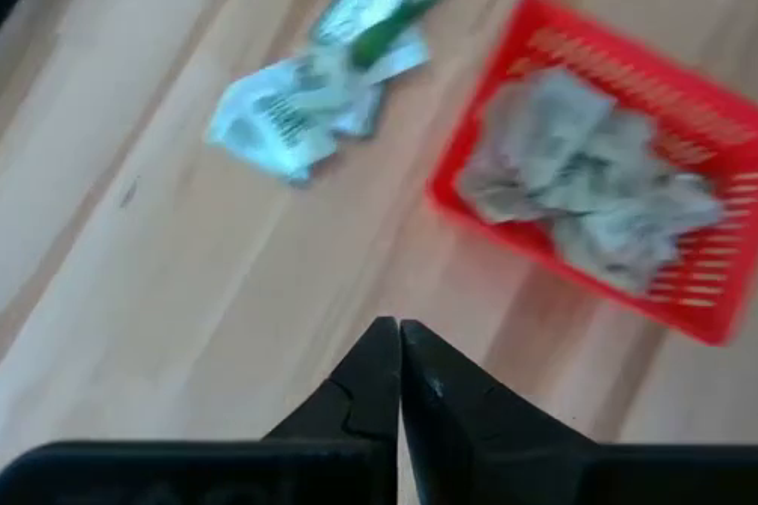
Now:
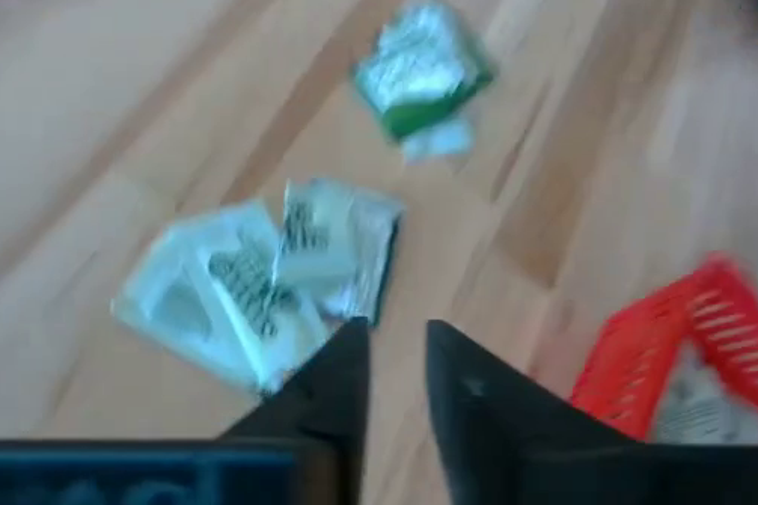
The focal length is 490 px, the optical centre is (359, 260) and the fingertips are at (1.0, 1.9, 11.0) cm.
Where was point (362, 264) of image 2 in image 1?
[356, 96]
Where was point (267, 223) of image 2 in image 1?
[290, 74]
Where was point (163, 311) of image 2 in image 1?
[233, 134]
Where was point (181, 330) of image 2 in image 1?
[244, 145]
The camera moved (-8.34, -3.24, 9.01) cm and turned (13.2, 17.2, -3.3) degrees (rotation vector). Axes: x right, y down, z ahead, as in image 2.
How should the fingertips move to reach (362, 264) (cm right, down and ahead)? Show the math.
Same point in image 1: (356, 96)
Lens distortion: small
Without the rotation = (356, 96) rotated by (-13.2, -17.2, 3.3) degrees = (214, 207)
Disparity in x = 214 - 362 = -148 px
Pixels from centre = 214 - 359 = -145 px
Depth = (focal length × move right - pixels from centre × move ahead) / disparity = (490 × (-8.34) - (-145) × 9.01) / (-148) = (-4086.6 - (-1306.45)) / (-148) = -2780.15 / (-148) = 18.8 cm
Right of the camera = (x - centre x) × depth / focal length = (362 - 359) × 18.8 / 490 = 0.1 cm
Down from the camera = (y - centre y) × depth / focal length = (264 - 260) × 18.8 / 490 = 0.2 cm
From the fingertips = (right, down, depth) - fingertips = (0.1, 0.2, 18.8) - (1.0, 1.9, 11.0) = (-0.9, -1.7, 7.8) cm
Between the fingers? no
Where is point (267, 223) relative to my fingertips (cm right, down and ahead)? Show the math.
Same point in image 1: (290, 74)
Lens distortion: small
Without the rotation = (290, 74) rotated by (-13.2, -17.2, 3.3) degrees = (146, 177)
Disparity in x = 146 - 267 = -121 px
Pixels from centre = 146 - 359 = -213 px
Depth = (focal length × move right - pixels from centre × move ahead) / disparity = (490 × (-8.34) - (-213) × 9.01) / (-121) = (-4086.6 - (-1919.13)) / (-121) = -2167.47 / (-121) = 17.9 cm
Right of the camera = (x - centre x) × depth / focal length = (267 - 359) × 17.9 / 490 = -3.4 cm
Down from the camera = (y - centre y) × depth / focal length = (223 - 260) × 17.9 / 490 = -1.4 cm
From the fingertips = (right, down, depth) - fingertips = (-3.4, -1.4, 17.9) - (1.0, 1.9, 11.0) = (-4.4, -3.3, 6.9) cm
Between the fingers? no
